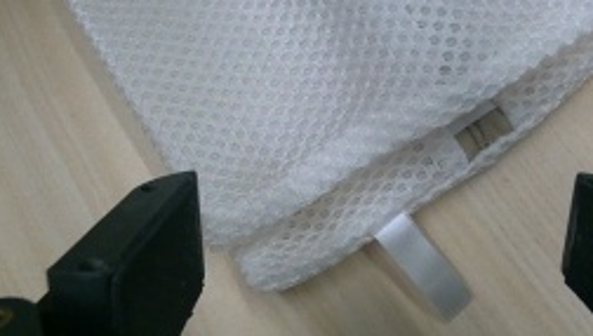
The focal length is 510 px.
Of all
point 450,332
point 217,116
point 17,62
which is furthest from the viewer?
point 17,62

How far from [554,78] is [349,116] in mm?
60

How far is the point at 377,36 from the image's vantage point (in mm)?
147

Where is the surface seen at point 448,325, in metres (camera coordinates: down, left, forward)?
(0.043, -0.041, 0.135)

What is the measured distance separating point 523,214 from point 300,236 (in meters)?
0.063

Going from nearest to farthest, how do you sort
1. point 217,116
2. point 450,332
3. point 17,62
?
point 450,332 → point 217,116 → point 17,62

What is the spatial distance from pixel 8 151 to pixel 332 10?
11.2 cm

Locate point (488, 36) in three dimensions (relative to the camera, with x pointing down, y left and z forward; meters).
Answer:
(-0.038, -0.055, 0.142)

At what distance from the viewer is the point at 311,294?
14.3 centimetres

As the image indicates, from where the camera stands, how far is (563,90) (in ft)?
0.459

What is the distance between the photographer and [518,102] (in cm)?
14.1

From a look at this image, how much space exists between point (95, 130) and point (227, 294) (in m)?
0.068

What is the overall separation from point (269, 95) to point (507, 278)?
8.6 cm

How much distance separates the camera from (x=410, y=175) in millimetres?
140

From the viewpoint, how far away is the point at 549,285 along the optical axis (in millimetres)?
133

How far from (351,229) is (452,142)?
0.037 metres

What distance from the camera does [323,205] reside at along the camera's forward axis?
0.469 ft

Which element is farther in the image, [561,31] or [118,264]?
[561,31]

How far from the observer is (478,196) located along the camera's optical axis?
0.465 feet

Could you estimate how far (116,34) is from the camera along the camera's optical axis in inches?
6.73

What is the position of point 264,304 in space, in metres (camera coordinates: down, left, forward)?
(0.038, 0.009, 0.145)

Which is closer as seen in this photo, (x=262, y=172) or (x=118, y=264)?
(x=118, y=264)
